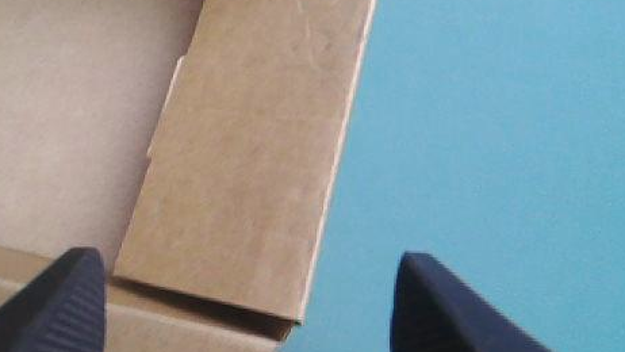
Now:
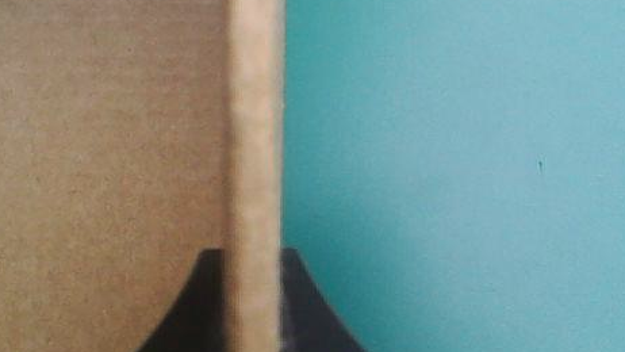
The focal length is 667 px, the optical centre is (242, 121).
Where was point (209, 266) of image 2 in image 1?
on the gripper
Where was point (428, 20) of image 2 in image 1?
out of view
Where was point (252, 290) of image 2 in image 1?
moved
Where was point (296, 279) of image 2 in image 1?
on the gripper
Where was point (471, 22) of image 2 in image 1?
out of view
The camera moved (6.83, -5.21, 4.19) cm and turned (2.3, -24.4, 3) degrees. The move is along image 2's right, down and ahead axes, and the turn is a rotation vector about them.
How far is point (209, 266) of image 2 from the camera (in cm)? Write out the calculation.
Match in image 1: it moves with the camera, so can't triangulate
Depth by eye: about 10.9 cm
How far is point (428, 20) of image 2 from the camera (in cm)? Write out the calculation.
Match in image 1: out of view, so can't triangulate
Depth by eye: about 36.4 cm
